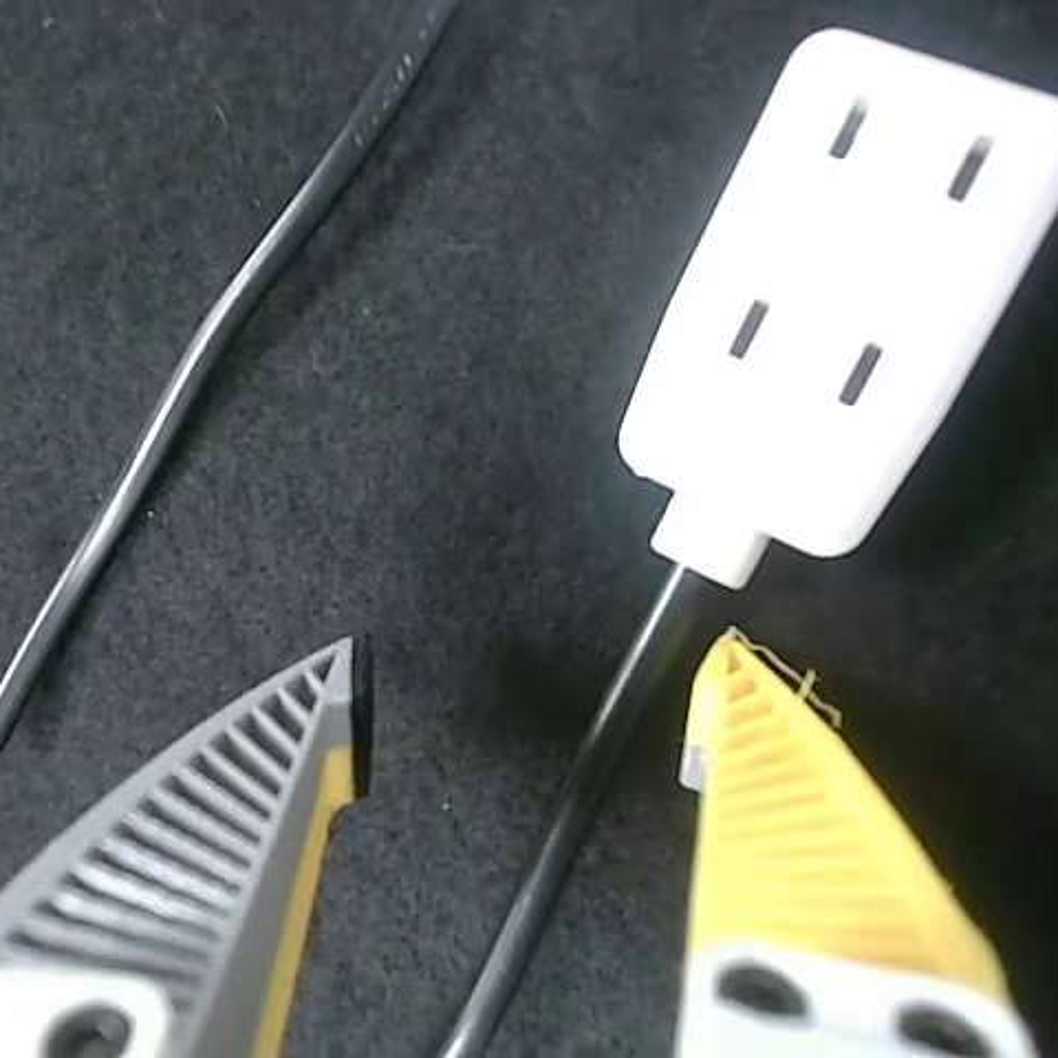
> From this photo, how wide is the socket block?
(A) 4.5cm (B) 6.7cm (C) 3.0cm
C
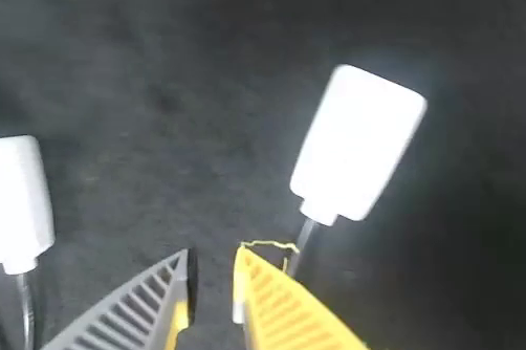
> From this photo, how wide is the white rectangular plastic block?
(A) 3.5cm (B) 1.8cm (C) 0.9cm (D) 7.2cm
A
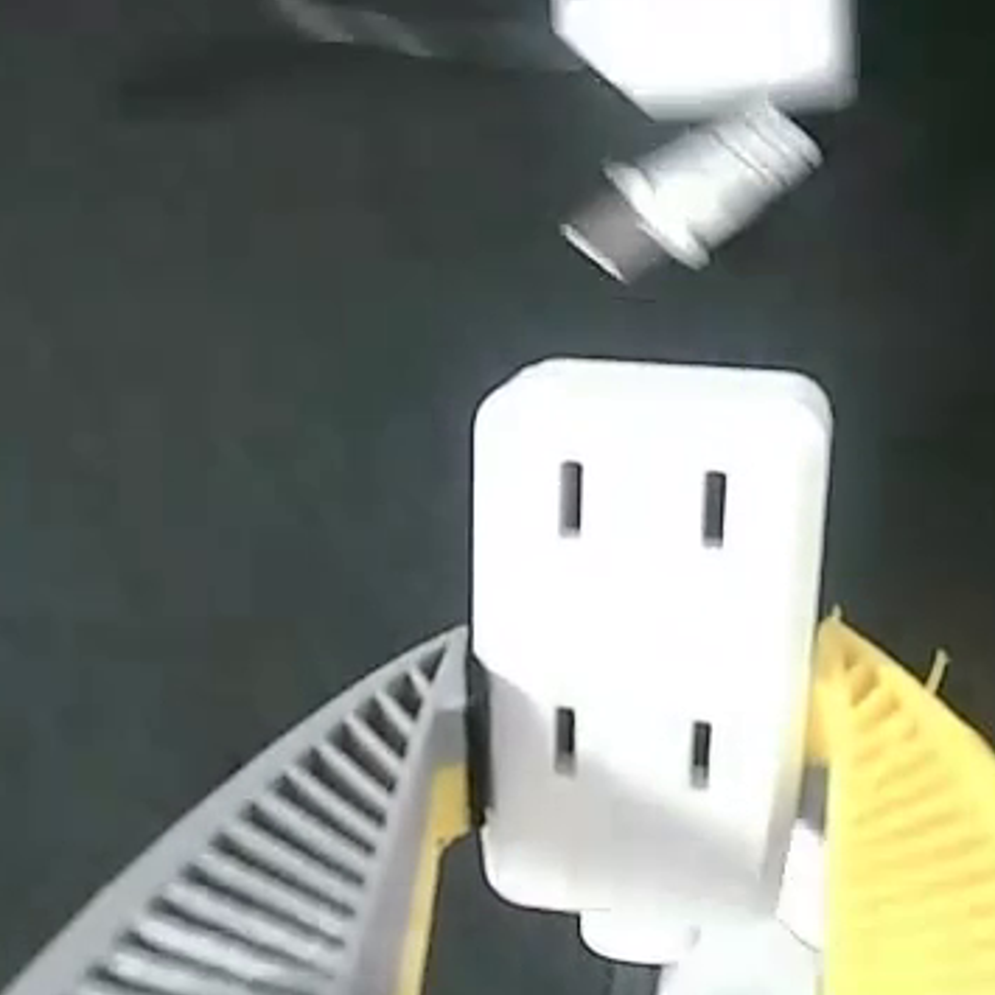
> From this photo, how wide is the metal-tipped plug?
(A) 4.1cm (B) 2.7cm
B
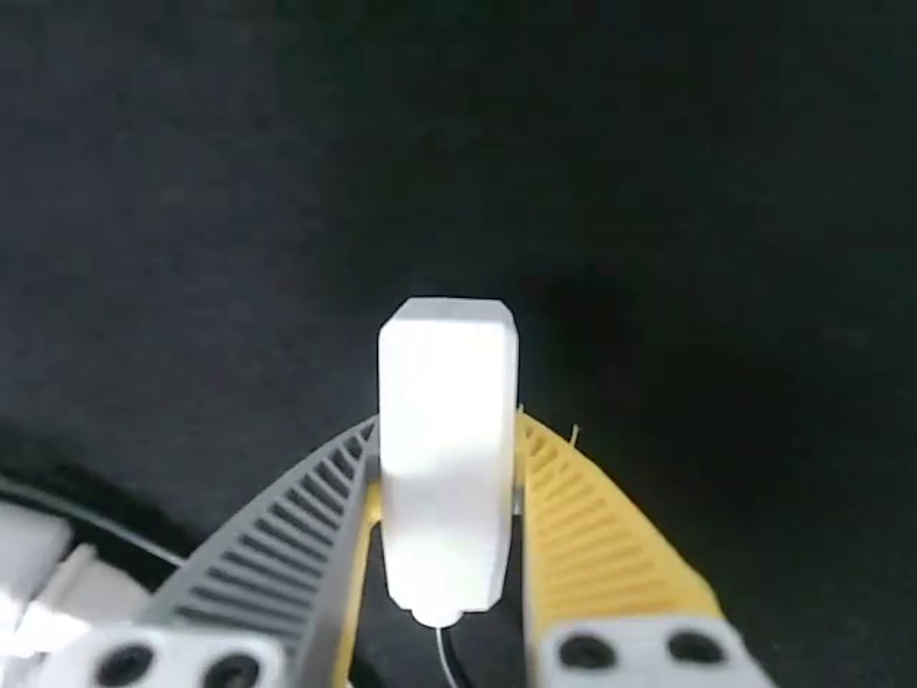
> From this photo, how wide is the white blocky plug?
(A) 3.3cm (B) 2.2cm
B
